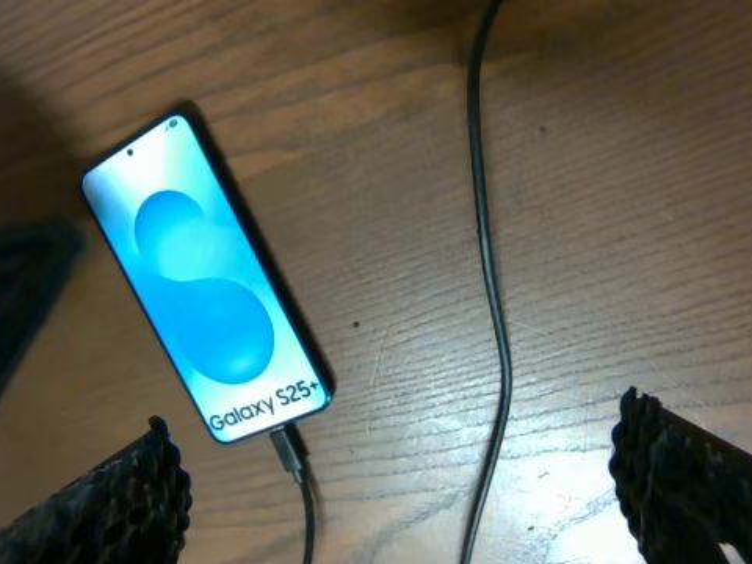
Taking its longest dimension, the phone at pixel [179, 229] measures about 6.2 in.
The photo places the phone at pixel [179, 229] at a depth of 9.7 in.
